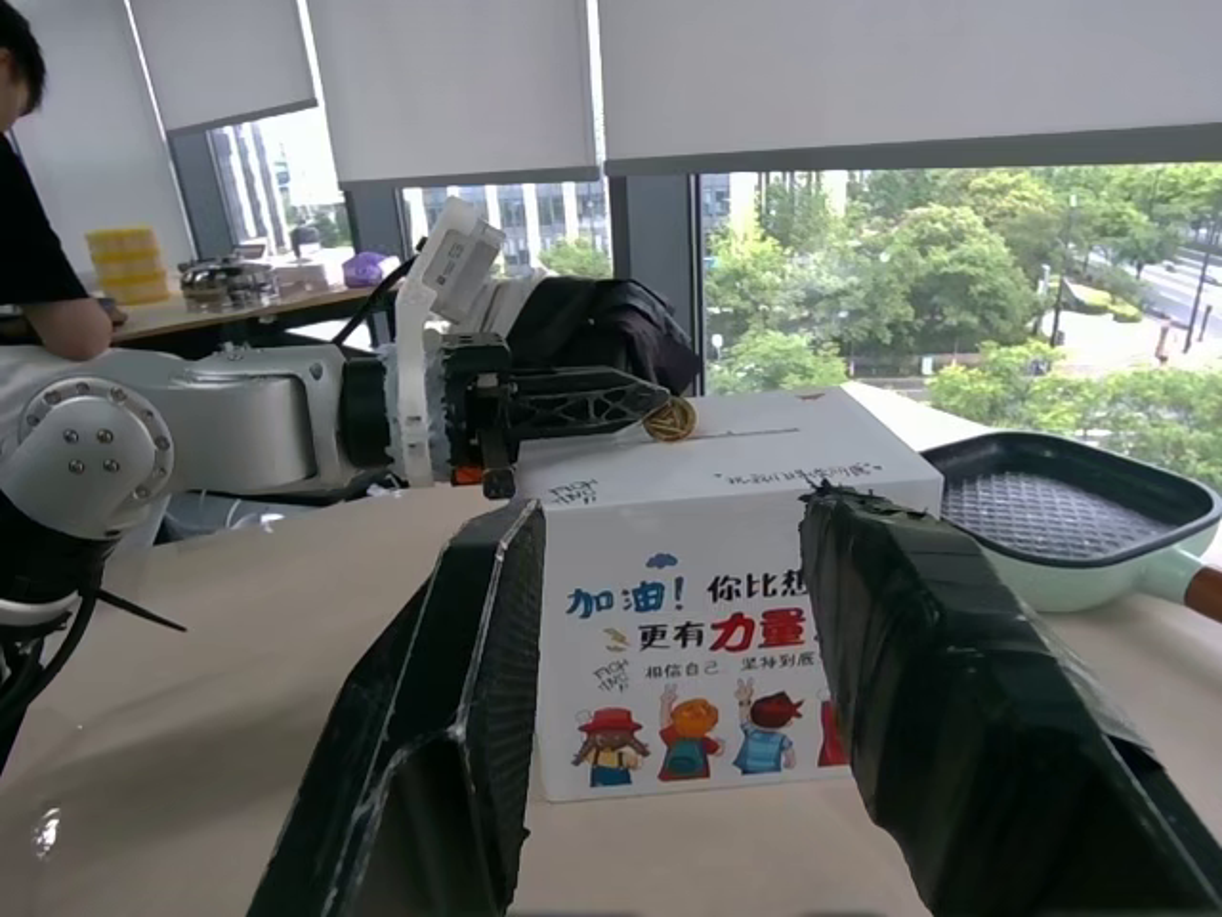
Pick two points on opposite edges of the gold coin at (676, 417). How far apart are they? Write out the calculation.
True span ≈ 2.2 cm
Endpoints: (656, 438), (690, 404)
Apparent span = √((690 - 656)² + (438 - 404)²) = 48 px
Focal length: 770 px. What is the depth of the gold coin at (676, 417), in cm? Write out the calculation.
Distance from the camera = focal length · true span / apparent span = 770 · 2.2 / 48 = 35.3 cm
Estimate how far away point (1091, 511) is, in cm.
49.9
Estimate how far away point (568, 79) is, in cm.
103.0
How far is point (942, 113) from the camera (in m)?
0.68
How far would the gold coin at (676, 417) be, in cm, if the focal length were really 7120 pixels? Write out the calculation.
Distance from the camera = focal length · true span / apparent span = 7120 · 2.2 / 48 = 326.3 cm
